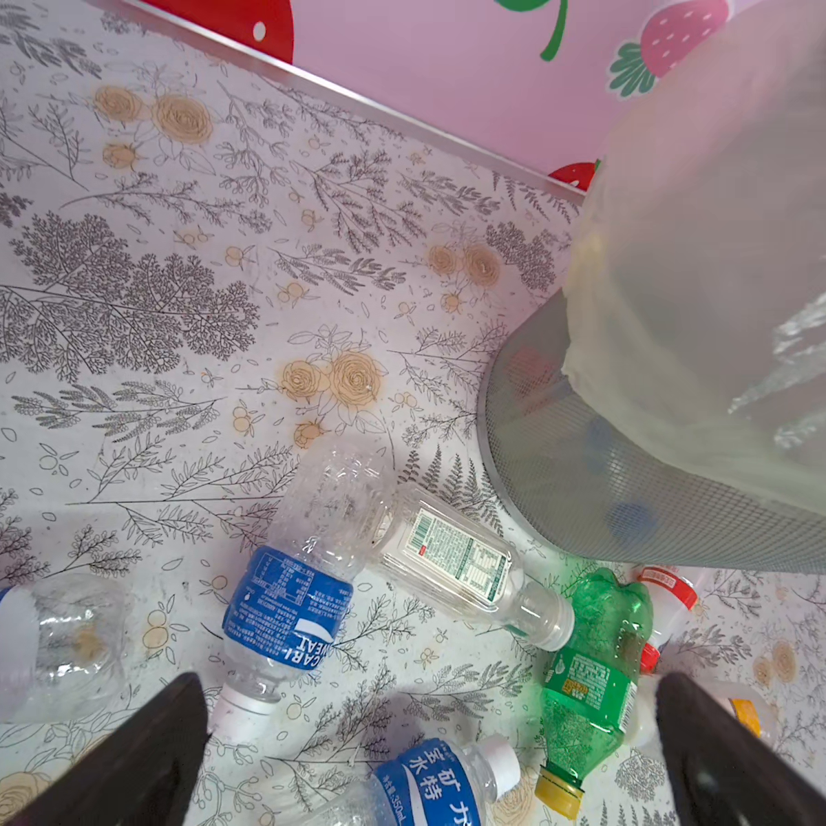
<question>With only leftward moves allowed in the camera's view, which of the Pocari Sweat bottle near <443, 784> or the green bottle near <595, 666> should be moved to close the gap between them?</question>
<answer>The green bottle</answer>
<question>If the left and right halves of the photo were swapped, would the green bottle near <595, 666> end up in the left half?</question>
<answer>Yes</answer>
